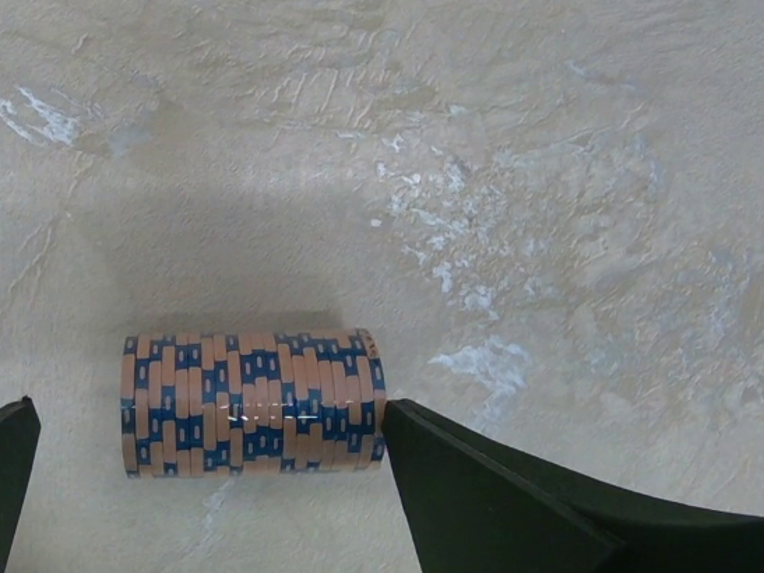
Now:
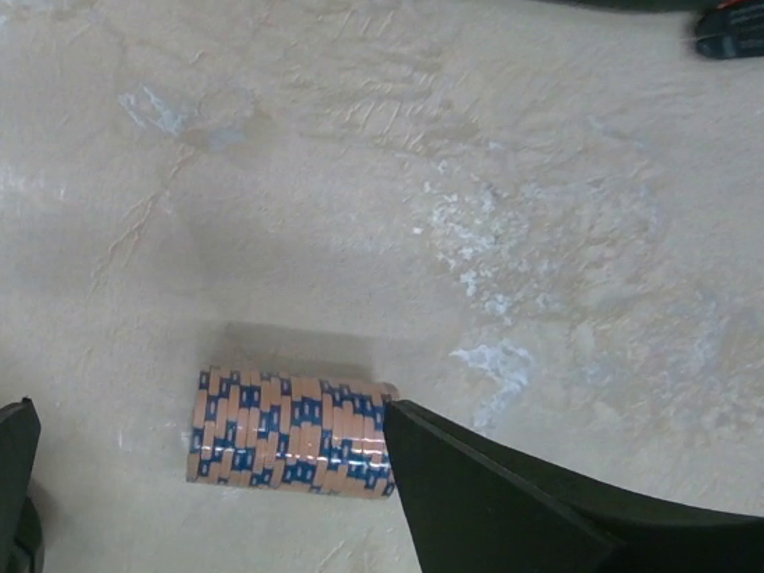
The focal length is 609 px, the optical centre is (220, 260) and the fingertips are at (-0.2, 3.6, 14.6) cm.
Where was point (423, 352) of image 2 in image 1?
[399, 364]
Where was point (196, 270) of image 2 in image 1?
[116, 302]
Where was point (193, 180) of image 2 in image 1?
[97, 196]
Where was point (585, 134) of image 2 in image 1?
[565, 83]
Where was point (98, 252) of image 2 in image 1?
out of view
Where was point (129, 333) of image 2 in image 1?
[48, 385]
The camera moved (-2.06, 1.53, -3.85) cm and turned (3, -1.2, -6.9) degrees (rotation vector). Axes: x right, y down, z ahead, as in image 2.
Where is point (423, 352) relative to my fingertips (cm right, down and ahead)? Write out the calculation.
Same point in image 1: (399, 364)
Lens distortion: small
With the camera's turn undone = (399, 364) rotated by (-3, 1.2, 6.9) degrees = (399, 420)
Parallax in y = 420 − 352 = 68 px
Pixels from centre = 420 − 260 = 160 px
Depth = (focal length × move down − pixels from centre × move ahead) / parallax = (609 × 1.53 − 160 × (-3.85)) / 68 = (931.77 − (-616)) / 68 = 1547.77 / 68 = 22.8 cm
Right of the camera = (x − centre x) × depth / focal length = (423 − 220) × 22.8 / 609 = 7.6 cm
Down from the camera = (y − centre y) × depth / focal length = (352 − 260) × 22.8 / 609 = 3.4 cm
Offset = (right, down, depth) − fingertips = (7.6, 3.4, 22.8) − (-0.2, 3.6, 14.6) = (7.8, -0.2, 8.2) cm
Between the fingers? no
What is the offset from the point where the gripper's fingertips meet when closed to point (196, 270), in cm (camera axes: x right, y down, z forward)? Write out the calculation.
Same point in image 1: (116, 302)
Lens distortion: small
With the camera's turn undone = (116, 302) rotated by (-3, 1.2, 6.9) degrees = (122, 322)
Parallax in x = 122 − 196 = -74 px
Pixels from centre = 122 − 220 = -98 px
Depth = (focal length × move right − pixels from centre × move ahead) / parallax = (609 × (-2.06) − (-98) × (-3.85)) / (-74) = (-1254.54 − 377.3) / (-74) = -1631.84 / (-74) = 22.1 cm
Right of the camera = (x − centre x) × depth / focal length = (196 − 220) × 22.1 / 609 = -0.9 cm
Down from the camera = (y − centre y) × depth / focal length = (270 − 260) × 22.1 / 609 = 0.4 cm
Offset = (right, down, depth) − fingertips = (-0.9, 0.4, 22.1) − (-0.2, 3.6, 14.6) = (-0.7, -3.2, 7.5) cm
Between the fingers? no
